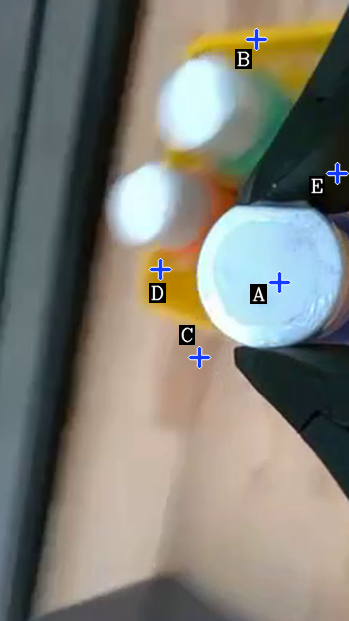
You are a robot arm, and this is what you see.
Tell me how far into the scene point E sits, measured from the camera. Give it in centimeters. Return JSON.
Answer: {"estimate_cm": 7.8}
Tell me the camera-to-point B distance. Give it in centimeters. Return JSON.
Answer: {"estimate_cm": 21.2}
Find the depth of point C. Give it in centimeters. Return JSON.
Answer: {"estimate_cm": 28.3}
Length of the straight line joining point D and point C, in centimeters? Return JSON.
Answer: {"estimate_cm": 7.0}
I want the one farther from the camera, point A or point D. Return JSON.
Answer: {"estimate": "point D"}
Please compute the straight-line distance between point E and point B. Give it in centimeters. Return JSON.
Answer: {"estimate_cm": 16.0}
